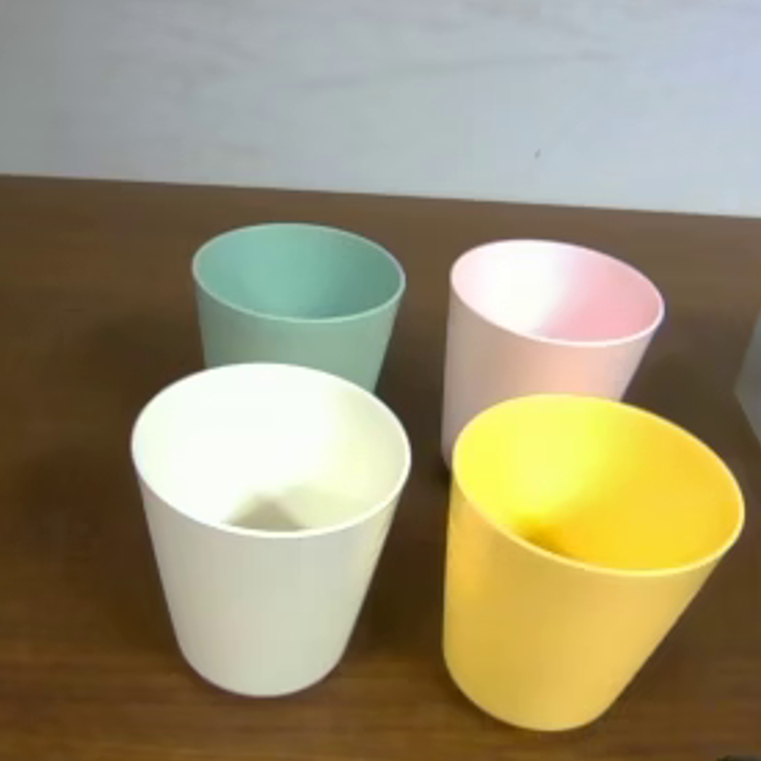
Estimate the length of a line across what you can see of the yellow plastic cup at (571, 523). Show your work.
True size ≈ 10.0 cm
Opposite edges: (458, 681), (650, 415)
Size in pixels = sqrt((650 - 458)^2 + (681 - 415)^2) = 328 px
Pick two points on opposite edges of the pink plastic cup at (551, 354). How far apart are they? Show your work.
True size ≈ 6.9 cm
Opposite edges: (448, 350), (641, 359)
Size in pixels = sqrt((641 - 448)^2 + (359 - 350)^2) = 193 px
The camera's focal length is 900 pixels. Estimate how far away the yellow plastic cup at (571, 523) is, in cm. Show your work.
Distance from the camera = focal length * true size / size in pixels = 900 * 10.0 / 328 = 27.4 cm
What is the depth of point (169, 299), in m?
0.481
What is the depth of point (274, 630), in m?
0.258
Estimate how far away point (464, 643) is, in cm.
27.5
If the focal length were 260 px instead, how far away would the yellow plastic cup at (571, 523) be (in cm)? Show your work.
Distance from the camera = focal length * true size / size in pixels = 260 * 10.0 / 328 = 7.9 cm
